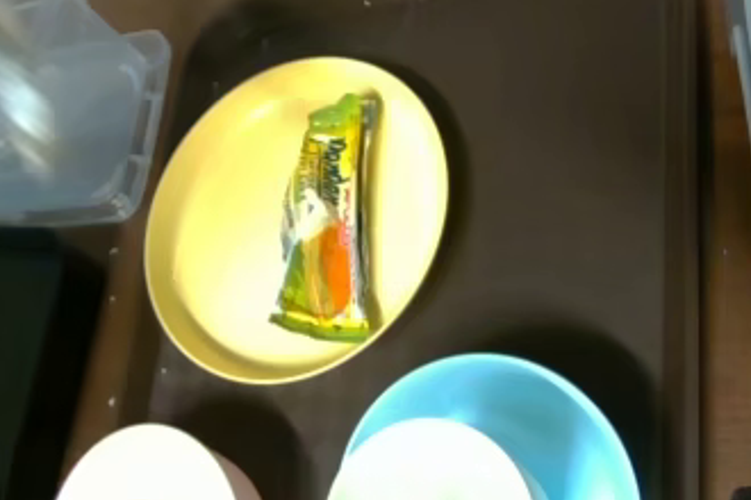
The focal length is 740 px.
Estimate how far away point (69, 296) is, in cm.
44.3
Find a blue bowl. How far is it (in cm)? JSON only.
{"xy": [490, 392], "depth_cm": 31.6}
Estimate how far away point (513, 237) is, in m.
0.35
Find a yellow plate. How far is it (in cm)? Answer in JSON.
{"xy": [212, 246], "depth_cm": 43.2}
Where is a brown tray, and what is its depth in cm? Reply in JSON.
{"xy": [531, 30], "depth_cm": 38.1}
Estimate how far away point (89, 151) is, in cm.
45.3
